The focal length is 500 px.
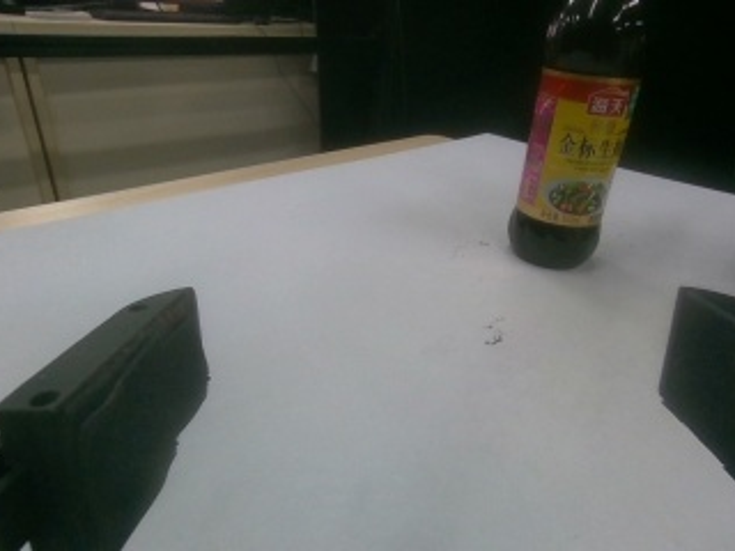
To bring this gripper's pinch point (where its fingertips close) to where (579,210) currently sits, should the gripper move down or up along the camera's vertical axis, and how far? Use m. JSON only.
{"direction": "up", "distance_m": 0.052}

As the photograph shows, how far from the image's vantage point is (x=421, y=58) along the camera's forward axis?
1.303m

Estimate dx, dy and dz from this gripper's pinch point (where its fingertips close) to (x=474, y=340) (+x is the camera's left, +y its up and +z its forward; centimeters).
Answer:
(-4.7, -2.9, 16.2)

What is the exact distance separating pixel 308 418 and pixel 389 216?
236 mm

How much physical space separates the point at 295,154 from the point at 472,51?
96.1 centimetres

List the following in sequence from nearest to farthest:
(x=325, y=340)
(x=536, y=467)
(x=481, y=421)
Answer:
(x=536, y=467)
(x=481, y=421)
(x=325, y=340)

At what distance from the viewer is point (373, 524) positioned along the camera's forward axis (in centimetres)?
17.7

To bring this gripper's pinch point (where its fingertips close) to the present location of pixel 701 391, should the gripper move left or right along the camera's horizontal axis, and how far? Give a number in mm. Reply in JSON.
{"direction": "right", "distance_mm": 45}

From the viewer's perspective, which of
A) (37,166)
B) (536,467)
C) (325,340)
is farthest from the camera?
(37,166)

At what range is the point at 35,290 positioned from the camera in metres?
0.297

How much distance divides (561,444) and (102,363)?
0.661 ft

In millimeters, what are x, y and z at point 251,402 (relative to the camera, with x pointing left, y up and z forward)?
(52, -58, 227)

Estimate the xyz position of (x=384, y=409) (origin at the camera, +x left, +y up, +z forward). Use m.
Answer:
(-0.008, -0.061, 0.227)

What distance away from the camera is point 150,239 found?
0.359 metres

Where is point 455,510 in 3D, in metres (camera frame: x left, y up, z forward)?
(-0.033, -0.087, 0.183)

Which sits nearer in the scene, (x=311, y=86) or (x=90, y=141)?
(x=90, y=141)

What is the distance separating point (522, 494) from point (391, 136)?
56.69 inches

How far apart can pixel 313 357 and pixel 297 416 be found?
1.65 inches

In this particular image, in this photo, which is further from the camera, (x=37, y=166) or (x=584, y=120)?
(x=37, y=166)

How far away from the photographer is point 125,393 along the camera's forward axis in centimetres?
6.3

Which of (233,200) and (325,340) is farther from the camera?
(233,200)

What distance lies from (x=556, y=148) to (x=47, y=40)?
0.977 metres

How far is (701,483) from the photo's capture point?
0.651 ft

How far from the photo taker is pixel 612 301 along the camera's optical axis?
1.055 feet

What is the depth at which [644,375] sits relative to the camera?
25.6 cm

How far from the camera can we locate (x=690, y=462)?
207 mm

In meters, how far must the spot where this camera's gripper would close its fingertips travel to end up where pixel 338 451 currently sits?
0.114
